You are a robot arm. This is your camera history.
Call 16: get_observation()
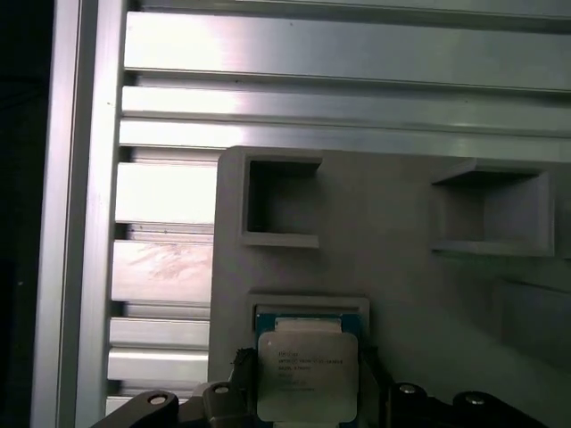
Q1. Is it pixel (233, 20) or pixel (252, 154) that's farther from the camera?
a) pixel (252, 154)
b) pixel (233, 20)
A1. b

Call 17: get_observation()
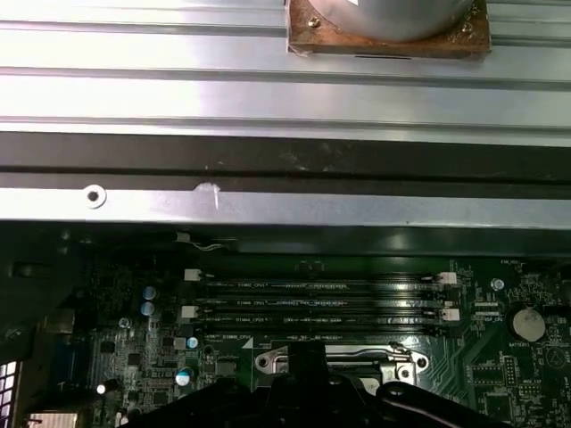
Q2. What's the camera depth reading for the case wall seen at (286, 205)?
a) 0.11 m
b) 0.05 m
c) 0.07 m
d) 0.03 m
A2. c

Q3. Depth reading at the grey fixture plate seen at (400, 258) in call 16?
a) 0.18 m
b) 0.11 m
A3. a

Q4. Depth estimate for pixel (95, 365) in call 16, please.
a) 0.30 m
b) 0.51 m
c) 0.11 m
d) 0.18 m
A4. d

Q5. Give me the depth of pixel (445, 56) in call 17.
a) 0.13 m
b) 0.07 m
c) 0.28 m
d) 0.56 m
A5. c

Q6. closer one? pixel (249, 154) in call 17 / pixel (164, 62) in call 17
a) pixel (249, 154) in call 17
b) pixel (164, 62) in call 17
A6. a

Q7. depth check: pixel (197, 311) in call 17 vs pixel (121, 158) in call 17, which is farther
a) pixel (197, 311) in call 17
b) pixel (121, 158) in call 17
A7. a

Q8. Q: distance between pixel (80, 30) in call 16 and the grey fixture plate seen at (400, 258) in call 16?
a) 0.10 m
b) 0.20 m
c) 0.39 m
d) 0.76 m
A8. b

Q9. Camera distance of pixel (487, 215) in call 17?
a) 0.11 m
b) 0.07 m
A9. b

